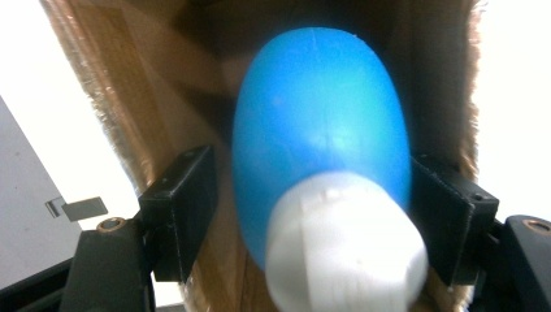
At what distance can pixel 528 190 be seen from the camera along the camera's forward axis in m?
0.263

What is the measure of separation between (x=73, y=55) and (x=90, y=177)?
10.33 inches

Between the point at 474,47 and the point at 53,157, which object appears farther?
the point at 53,157

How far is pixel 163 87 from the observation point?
109 mm

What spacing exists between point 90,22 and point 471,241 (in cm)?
11.1

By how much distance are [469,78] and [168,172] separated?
84 mm

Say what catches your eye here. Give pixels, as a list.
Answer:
- white cap (345, 247)
- blue bottle (321, 130)

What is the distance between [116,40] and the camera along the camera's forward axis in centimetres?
8.4

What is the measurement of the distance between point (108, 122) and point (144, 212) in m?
0.028

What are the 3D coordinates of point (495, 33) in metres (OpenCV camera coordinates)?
(0.169, -0.095, 0.215)

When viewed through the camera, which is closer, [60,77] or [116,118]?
[116,118]

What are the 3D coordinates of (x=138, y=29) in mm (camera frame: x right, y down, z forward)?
(-49, -45, 99)

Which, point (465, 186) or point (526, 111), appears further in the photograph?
point (526, 111)

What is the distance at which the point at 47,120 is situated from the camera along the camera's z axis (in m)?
0.266

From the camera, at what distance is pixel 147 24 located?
4.21 inches

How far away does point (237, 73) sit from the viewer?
22.6 cm

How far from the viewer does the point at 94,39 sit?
0.074 m

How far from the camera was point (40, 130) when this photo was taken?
0.270 meters
